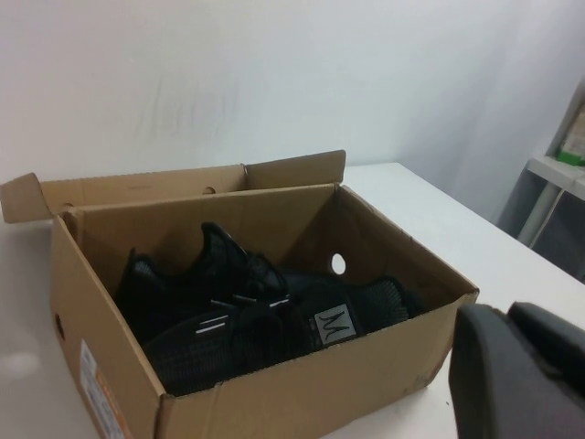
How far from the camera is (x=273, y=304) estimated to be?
475 millimetres

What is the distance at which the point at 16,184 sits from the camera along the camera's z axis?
0.526 metres

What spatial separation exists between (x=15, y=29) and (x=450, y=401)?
594 mm

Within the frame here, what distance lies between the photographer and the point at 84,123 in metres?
0.697

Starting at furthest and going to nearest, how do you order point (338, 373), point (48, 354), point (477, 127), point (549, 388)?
point (477, 127)
point (48, 354)
point (338, 373)
point (549, 388)

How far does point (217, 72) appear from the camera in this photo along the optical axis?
759 millimetres

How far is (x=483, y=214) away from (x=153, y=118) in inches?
38.65

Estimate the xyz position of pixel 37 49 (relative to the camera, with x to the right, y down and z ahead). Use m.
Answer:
(-0.278, -0.201, 0.618)

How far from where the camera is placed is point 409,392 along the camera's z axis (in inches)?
21.42

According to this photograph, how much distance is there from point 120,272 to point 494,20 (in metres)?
0.845

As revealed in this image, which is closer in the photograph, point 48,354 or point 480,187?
point 48,354

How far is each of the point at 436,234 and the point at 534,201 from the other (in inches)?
30.67

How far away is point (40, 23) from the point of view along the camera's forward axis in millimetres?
604

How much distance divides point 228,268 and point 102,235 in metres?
0.115

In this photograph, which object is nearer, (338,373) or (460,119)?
(338,373)

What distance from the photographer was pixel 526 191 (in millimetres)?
1501

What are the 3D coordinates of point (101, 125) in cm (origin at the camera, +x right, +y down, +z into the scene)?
(-23.8, -13.5, 71.1)

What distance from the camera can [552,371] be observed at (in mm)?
83

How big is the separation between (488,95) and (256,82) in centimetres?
58.4

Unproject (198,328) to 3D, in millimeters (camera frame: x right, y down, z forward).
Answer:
(-73, 79, 451)

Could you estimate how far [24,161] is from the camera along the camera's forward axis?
685 mm

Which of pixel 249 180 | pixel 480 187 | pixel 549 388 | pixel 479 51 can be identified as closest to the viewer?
pixel 549 388
